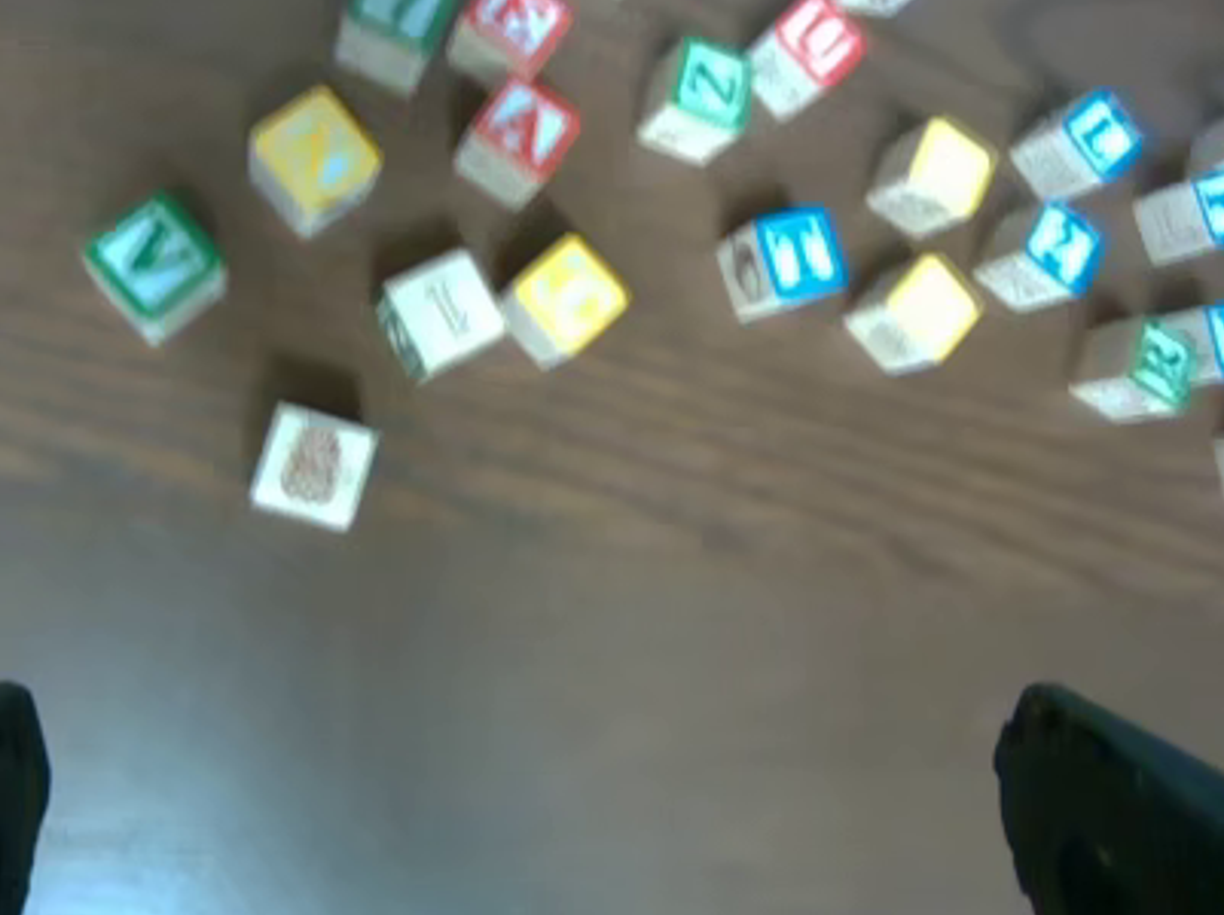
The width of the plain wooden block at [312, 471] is 31mm.
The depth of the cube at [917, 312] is 368mm.
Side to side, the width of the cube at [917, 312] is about 44mm.
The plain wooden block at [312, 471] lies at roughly 299mm from the camera.
